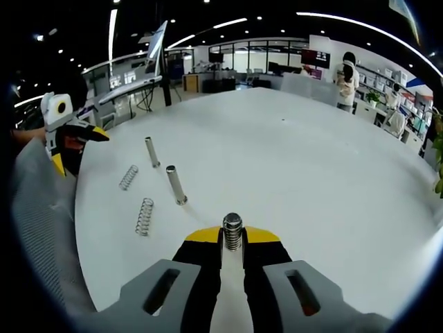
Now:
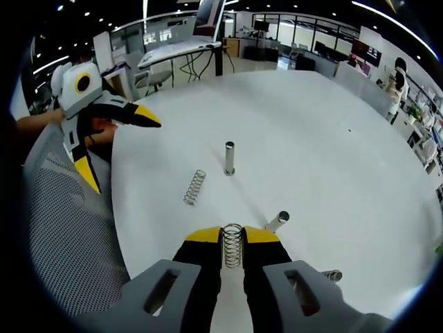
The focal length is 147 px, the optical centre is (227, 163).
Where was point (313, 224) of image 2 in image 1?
[232, 193]
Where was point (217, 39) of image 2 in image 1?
[158, 74]
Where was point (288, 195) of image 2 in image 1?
[204, 174]
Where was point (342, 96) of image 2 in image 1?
[285, 100]
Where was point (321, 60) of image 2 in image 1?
[276, 79]
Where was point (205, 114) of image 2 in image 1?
[148, 135]
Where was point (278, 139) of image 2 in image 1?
[203, 139]
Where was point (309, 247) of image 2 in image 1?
[228, 213]
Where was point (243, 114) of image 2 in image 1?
[178, 129]
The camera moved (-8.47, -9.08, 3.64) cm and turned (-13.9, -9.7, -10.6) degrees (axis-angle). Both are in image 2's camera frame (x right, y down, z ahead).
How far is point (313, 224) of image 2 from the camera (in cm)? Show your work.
Match in image 1: (232, 193)
Lens distortion: too large to triangulate
Estimated depth ≈ 17.0 cm
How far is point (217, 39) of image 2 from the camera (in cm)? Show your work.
Match in image 1: (158, 74)
Lens distortion: too large to triangulate
Estimated depth ≈ 34.2 cm
